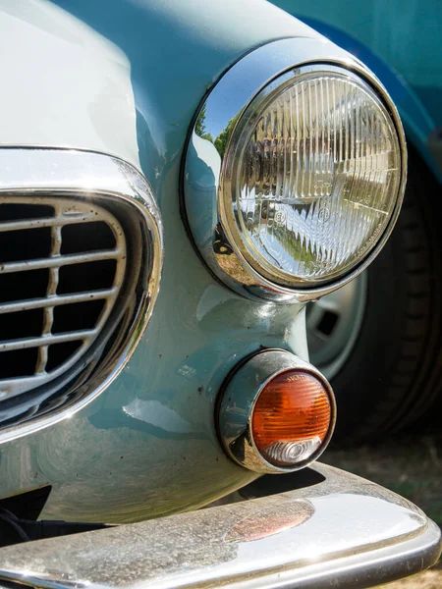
Question: What's the camera's distance to the orange indicator lens at 291,418, in centimeters? Answer in a sentence.
Answer: Measured from the camera, the orange indicator lens at 291,418 is 108.0 cm away.

Question: How far apart are the chrome indicator bezel at 247,401 and the chrome headlight ring at 218,170 in real space, point to point, in centimeters? Answer in a sentence.
Answer: Going straight from the chrome indicator bezel at 247,401 to the chrome headlight ring at 218,170 covers 18.7 cm.

Question: At what distance from the camera does the chrome headlight ring appear, in centimeters? Answer in a sentence.
Answer: By my estimate, the chrome headlight ring is 102.1 cm from the camera.

Question: What's the depth to the headlight glass lens at 311,177, in centimeters? Answer in a sentence.
Answer: The headlight glass lens at 311,177 lies at roughly 103.7 cm from the camera.

Question: Depth to the chrome indicator bezel at 247,401, please. (in centimeters) Answer in a sentence.
Answer: From where the picture was taken, the chrome indicator bezel at 247,401 is about 107.1 cm away.

Question: Estimate the true distance between the turn signal light at 275,412 and the headlight glass lens at 311,177. (in centimeters) Answer in a sentence.
Answer: The distance from the turn signal light at 275,412 to the headlight glass lens at 311,177 is 19.2 cm.

